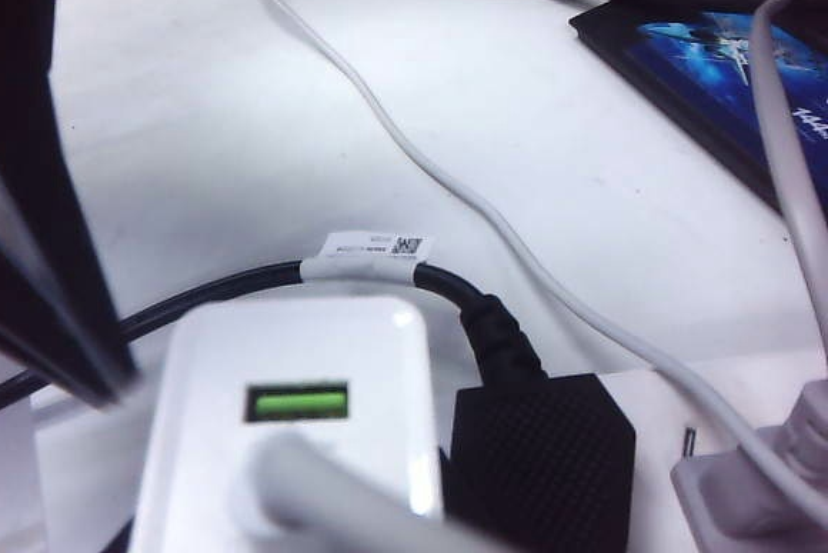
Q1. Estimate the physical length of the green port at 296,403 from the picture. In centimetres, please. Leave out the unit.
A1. 1.2

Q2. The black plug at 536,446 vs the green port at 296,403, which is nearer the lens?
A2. green port

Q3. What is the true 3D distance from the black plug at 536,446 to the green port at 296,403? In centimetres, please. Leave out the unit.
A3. 6.5

